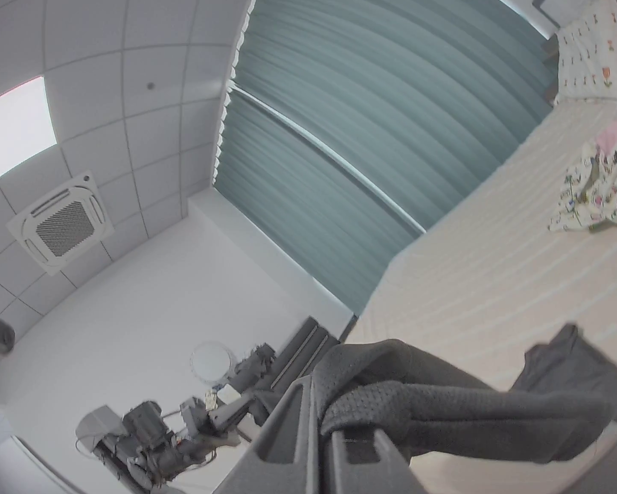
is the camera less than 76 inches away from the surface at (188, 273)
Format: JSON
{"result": false}

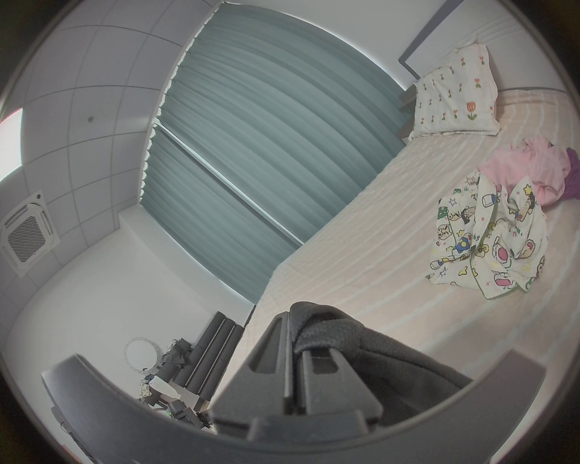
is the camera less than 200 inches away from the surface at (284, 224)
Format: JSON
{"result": true}

